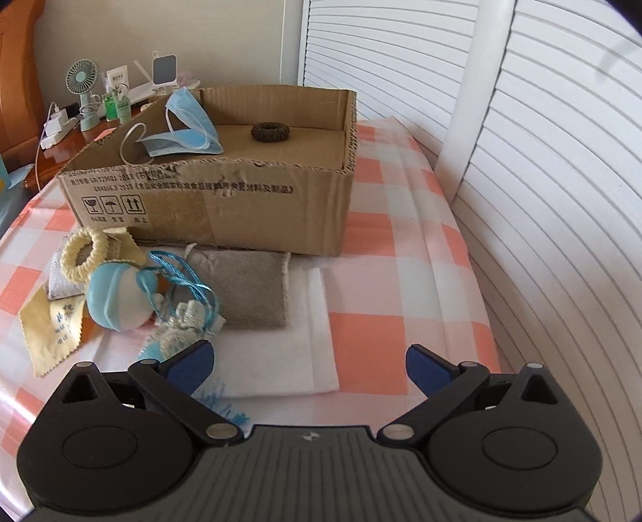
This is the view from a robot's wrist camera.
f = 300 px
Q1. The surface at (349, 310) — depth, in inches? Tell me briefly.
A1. The depth of the surface at (349, 310) is 7.9 in.

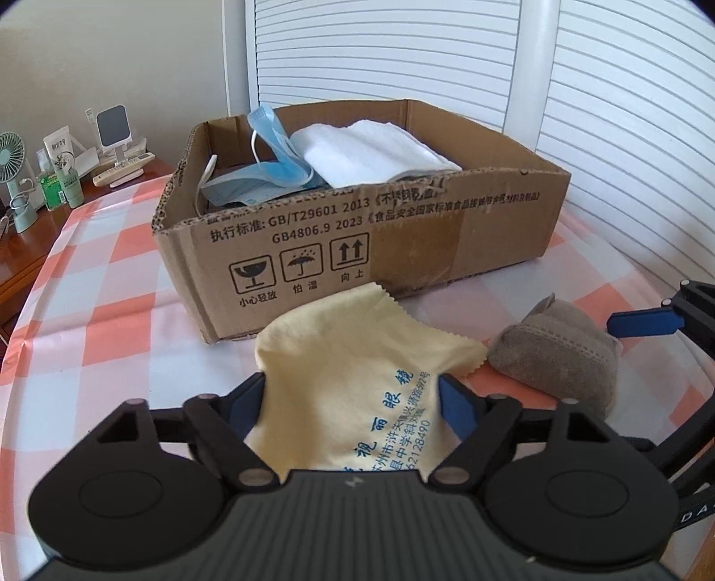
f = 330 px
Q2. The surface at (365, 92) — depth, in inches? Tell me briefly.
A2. The depth of the surface at (365, 92) is 21.9 in.

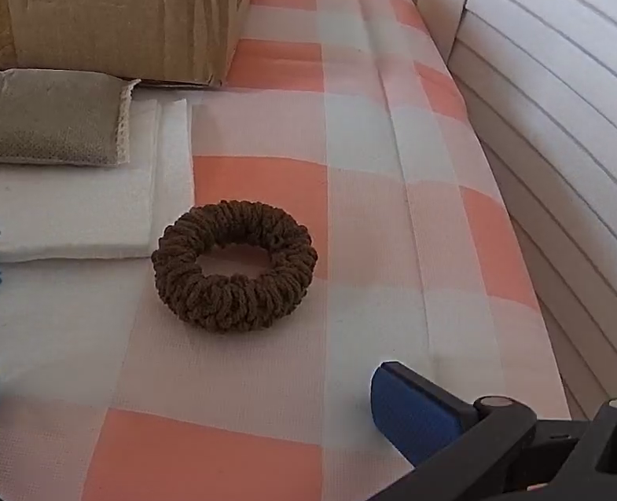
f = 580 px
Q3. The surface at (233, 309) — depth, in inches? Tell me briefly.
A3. The depth of the surface at (233, 309) is 6.1 in.

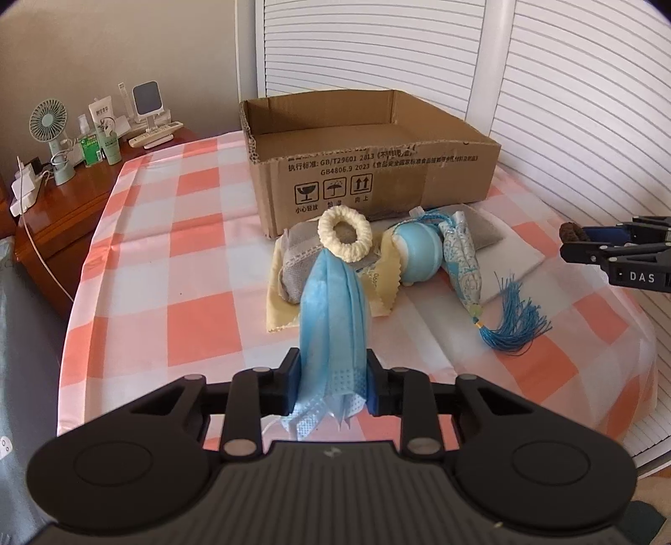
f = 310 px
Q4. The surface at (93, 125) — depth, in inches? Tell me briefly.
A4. The depth of the surface at (93, 125) is 19.1 in.

